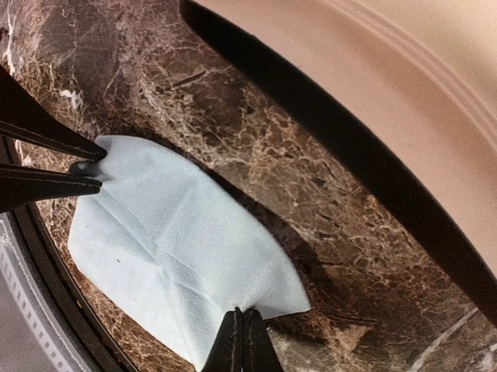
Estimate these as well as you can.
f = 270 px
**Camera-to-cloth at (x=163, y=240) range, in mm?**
117 mm

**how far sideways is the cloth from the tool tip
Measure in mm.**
36 mm to the left

